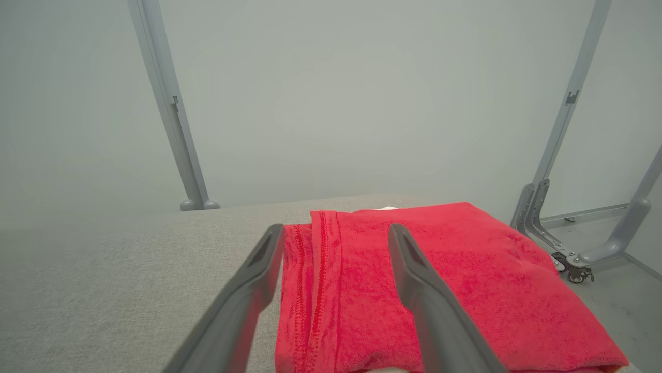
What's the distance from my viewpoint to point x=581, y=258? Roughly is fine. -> 67 cm
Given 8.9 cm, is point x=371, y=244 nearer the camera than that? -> nope
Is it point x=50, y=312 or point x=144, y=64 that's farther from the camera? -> point x=144, y=64
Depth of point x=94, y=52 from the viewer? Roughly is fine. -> 52 cm
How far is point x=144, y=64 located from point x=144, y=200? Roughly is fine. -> 33 cm
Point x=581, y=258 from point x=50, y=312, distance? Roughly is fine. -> 105 cm
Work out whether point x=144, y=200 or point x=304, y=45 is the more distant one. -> point x=144, y=200
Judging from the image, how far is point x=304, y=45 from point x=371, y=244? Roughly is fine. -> 53 cm
